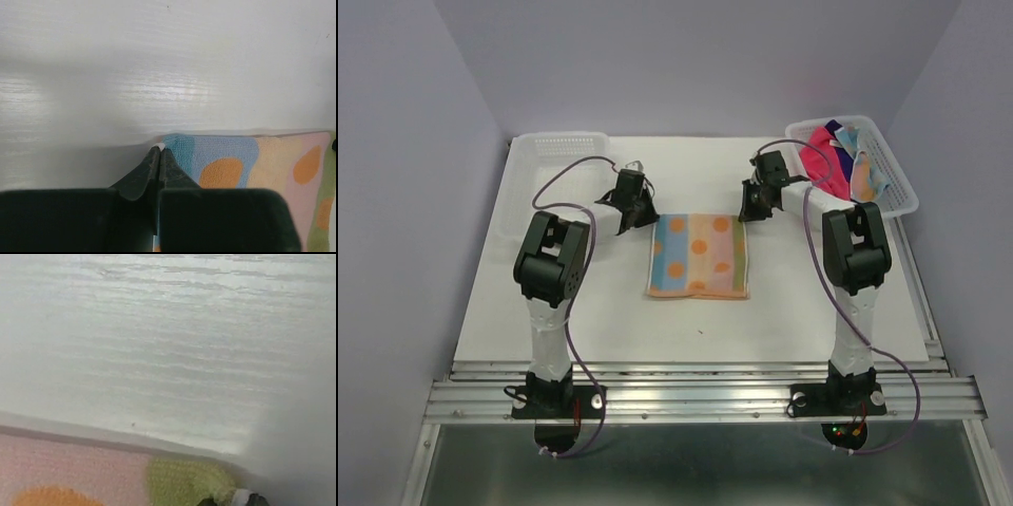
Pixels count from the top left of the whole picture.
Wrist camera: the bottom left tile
est. distance the striped towel at (2, 503) to the surface at (93, 456):
4.7 cm
measured depth of the striped towel at (2, 503):
18.3 cm
range to the surface at (93, 456):
16.1 cm
the surface at (61, 445) or the surface at (228, 484) in front:
the surface at (228, 484)
distance the surface at (61, 445) to the surface at (179, 322):
5.9 cm
the surface at (314, 443) range from camera:
13.2 cm
front-most of the surface at (7, 301), the surface at (179, 322):
the surface at (179, 322)
